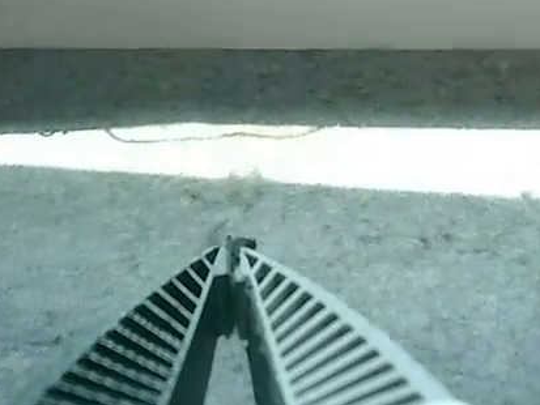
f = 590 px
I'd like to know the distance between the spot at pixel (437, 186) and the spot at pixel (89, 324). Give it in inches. The direct distance between the spot at pixel (437, 186) and the spot at pixel (89, 324) works out to 8.5 inches.
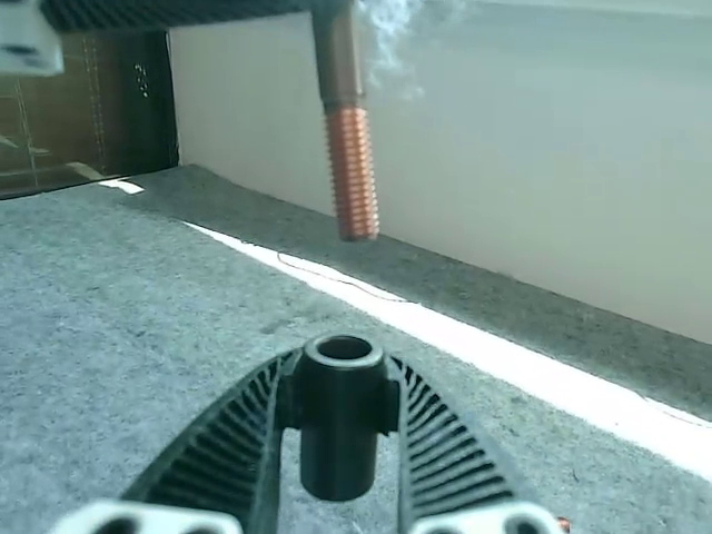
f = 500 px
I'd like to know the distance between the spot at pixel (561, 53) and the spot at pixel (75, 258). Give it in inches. The direct distance between the spot at pixel (561, 53) and the spot at pixel (75, 258) works out to 18.5 inches.
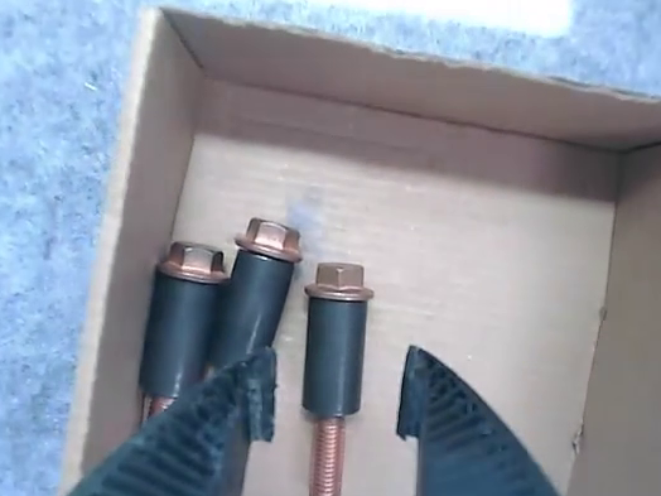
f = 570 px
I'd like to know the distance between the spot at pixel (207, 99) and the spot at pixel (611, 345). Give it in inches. The direct distance between the spot at pixel (207, 99) and the spot at pixel (611, 345) works out to 5.9 inches.
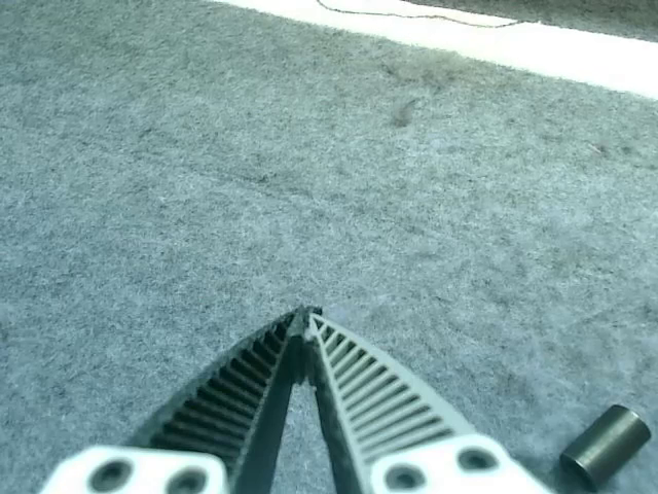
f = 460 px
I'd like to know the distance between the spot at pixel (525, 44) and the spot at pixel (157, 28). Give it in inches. The direct distance between the spot at pixel (525, 44) and the spot at pixel (157, 28) works out to 10.5 inches.
